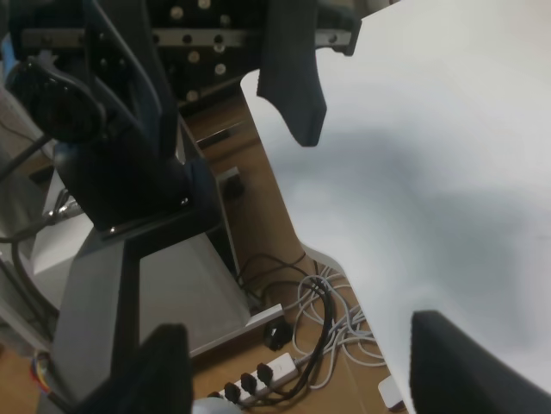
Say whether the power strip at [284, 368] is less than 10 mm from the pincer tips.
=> No.
